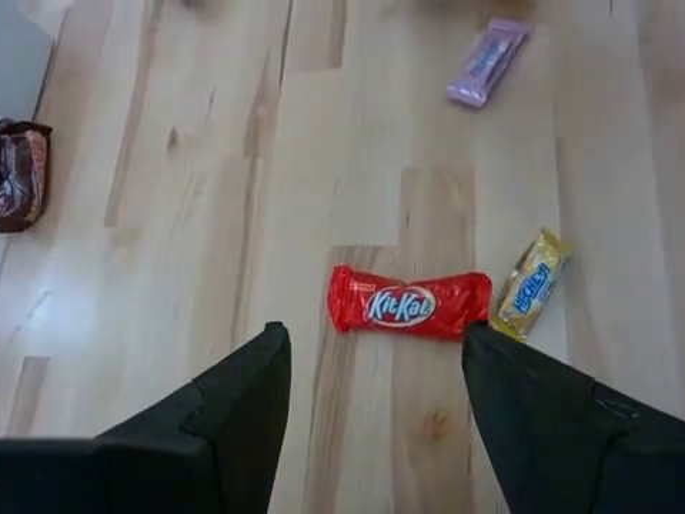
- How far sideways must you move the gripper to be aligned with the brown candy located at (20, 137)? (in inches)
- Left by 10.0 inches.
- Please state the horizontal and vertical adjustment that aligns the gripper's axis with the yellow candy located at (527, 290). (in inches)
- Right by 3.3 inches, then down by 1.5 inches.
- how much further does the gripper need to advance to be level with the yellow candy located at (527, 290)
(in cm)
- 11.5 centimeters.
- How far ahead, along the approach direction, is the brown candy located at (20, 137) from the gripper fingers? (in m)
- 0.266 meters.
